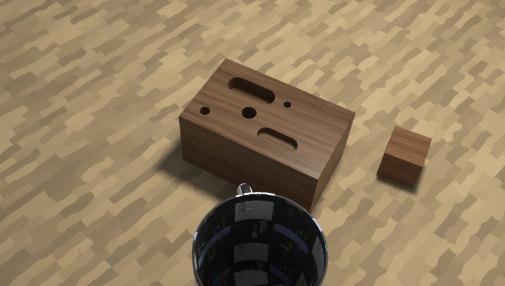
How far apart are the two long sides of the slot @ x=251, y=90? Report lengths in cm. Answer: around 1.9 centimeters
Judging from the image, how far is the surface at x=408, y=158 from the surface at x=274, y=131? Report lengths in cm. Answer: around 13.5 centimeters
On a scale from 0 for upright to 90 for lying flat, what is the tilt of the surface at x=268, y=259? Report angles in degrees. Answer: around 7 degrees
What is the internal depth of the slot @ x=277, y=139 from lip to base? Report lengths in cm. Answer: around 0.7 centimeters
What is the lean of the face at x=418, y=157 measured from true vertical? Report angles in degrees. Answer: around 90 degrees
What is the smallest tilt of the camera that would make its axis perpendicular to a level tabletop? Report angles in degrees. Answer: around 37 degrees
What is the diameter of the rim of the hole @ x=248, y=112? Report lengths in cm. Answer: around 1.4 centimeters
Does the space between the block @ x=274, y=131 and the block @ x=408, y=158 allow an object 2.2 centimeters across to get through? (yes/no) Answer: yes
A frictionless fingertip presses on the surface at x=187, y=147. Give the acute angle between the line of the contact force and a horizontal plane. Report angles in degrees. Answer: around 0 degrees
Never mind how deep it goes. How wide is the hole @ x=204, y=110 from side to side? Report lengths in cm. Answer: around 1.0 centimeters
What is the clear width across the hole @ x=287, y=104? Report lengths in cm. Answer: around 0.7 centimeters
